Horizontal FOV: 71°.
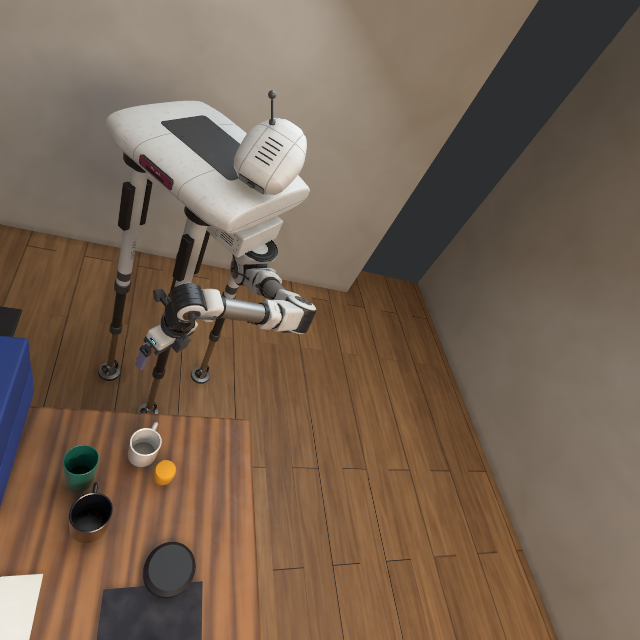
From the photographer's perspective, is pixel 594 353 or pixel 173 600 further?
pixel 594 353

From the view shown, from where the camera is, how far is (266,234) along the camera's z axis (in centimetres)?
142.2

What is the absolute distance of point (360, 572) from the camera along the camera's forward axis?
2.00m

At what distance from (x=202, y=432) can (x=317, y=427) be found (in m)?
1.15

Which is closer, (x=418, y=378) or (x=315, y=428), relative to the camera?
(x=315, y=428)

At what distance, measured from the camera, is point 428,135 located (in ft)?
7.79

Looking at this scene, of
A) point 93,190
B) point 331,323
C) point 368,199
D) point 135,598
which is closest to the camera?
point 135,598

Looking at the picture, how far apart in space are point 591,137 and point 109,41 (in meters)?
2.43

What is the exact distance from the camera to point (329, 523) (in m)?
2.09

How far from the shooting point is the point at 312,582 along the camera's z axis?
189.6cm

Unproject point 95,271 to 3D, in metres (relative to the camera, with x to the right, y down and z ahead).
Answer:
(-1.246, -0.269, 2.465)

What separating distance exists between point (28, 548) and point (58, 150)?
1865mm

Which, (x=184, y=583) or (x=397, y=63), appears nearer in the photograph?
(x=184, y=583)

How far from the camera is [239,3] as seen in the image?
5.900ft

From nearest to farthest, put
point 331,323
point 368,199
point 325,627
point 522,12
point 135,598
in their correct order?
point 135,598, point 325,627, point 522,12, point 368,199, point 331,323

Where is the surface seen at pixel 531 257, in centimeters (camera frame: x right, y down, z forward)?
(127.5, -37.7, 267.8)

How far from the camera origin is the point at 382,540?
2.14 meters

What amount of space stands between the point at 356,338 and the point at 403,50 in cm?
165.9

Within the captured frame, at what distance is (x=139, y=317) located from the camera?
2.39 m

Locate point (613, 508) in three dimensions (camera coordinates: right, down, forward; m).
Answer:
(1.349, 0.866, 2.042)

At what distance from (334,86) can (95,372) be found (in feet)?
5.78

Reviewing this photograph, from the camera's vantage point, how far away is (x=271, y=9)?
183.0cm

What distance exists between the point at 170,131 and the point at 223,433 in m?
0.91
